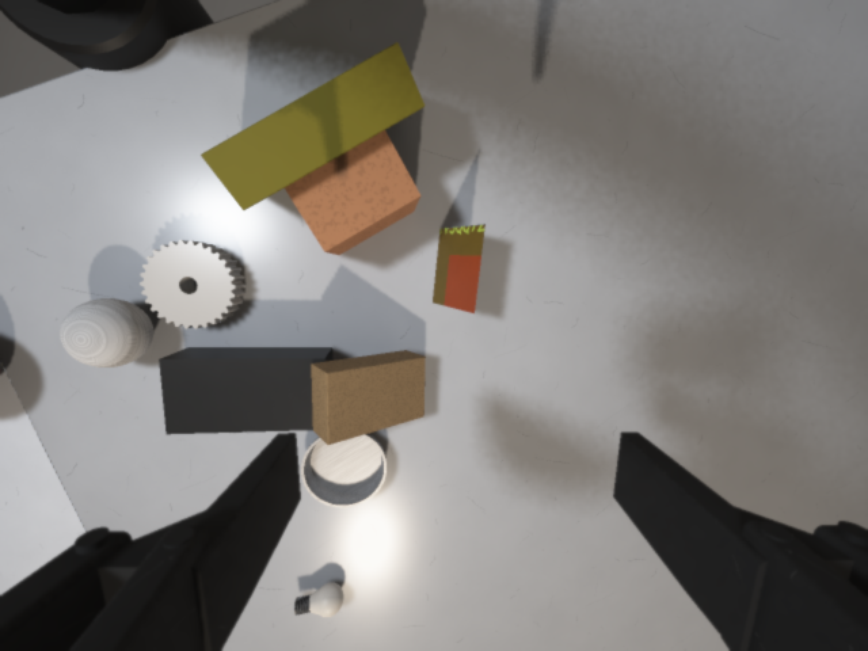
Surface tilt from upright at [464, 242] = 22 deg
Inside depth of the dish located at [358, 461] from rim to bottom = 1 cm
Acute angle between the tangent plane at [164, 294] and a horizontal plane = 0 deg
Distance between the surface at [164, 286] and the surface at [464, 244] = 19 cm
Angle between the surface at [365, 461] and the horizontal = 0 deg
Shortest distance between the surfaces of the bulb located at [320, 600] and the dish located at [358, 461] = 7 cm
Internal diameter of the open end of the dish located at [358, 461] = 6 cm
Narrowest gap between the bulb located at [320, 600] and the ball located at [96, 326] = 21 cm
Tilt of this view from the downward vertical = 12 deg
